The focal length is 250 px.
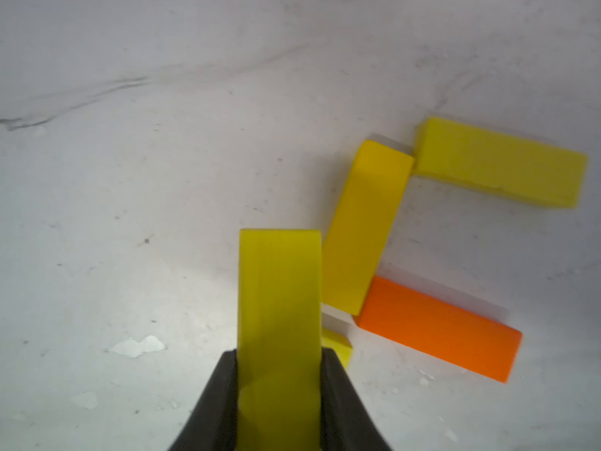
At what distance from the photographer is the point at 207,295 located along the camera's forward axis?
15.6 cm

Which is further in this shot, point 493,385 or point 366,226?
point 493,385

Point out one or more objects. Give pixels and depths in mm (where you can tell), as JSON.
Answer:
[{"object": "yellow bar", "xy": [363, 226], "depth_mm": 148}, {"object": "yellow building block", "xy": [279, 297]}, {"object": "orange bar", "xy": [438, 327], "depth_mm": 152}]

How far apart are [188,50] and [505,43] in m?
0.202

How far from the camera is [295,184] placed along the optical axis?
159mm

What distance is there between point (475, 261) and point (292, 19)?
7.17 inches

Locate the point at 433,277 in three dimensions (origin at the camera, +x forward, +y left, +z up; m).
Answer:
(0.166, -0.081, -0.030)

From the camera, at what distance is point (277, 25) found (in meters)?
0.159

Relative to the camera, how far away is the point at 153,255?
15.2cm

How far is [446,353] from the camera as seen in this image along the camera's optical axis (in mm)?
153

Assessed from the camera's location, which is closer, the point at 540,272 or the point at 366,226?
the point at 366,226

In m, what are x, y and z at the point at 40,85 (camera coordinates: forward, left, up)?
(0.147, 0.170, 0.085)

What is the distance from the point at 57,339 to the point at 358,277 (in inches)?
7.62

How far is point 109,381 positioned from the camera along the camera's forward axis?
0.152 meters

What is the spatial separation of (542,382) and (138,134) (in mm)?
290

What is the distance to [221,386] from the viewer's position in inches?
2.86

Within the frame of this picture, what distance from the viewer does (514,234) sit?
0.169 m
